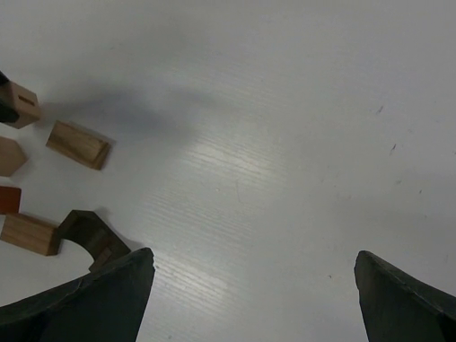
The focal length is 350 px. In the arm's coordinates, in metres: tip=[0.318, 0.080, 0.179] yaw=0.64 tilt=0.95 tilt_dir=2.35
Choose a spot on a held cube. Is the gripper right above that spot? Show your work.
Held cube: pixel (18, 100)
Spot straight below the gripper: (299, 246)
Gap right in the image: about -0.260 m
Gap up in the image: about 0.136 m
Image right, in the arm's axes = (cos(yaw), sin(yaw)) = (cos(0.64), sin(0.64)) = (0.802, 0.597)
Image up, in the arm's axes = (-sin(yaw), cos(yaw)) = (-0.597, 0.802)
Move = gap right * image right + gap up * image up = -0.260 * (0.802, 0.597) + 0.136 * (-0.597, 0.802) = (-0.290, -0.046) m
New position = tip + move = (0.318, 0.080) + (-0.290, -0.046) = (0.028, 0.034) m
Distance to move = sqrt((-0.290)^2 + (-0.046)^2) = 0.294 m
Lined up (within 0.02 m)? 0.294 >= 0.02, so no
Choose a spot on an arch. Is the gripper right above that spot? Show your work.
Arch: pixel (88, 233)
Spot straight below the gripper: (299, 246)
Gap right in the image: about -0.198 m
Gap up in the image: about 0.012 m
Image right, in the arm's axes = (cos(yaw), sin(yaw)) = (cos(0.64), sin(0.64)) = (0.802, 0.597)
Image up, in the arm's axes = (-sin(yaw), cos(yaw)) = (-0.597, 0.802)
Move = gap right * image right + gap up * image up = -0.198 * (0.802, 0.597) + 0.012 * (-0.597, 0.802) = (-0.166, -0.109) m
New position = tip + move = (0.318, 0.080) + (-0.166, -0.109) = (0.152, -0.029) m
Distance to move = sqrt((-0.166)^2 + (-0.109)^2) = 0.199 m
Lined up (within 0.02 m)? 0.199 >= 0.02, so no
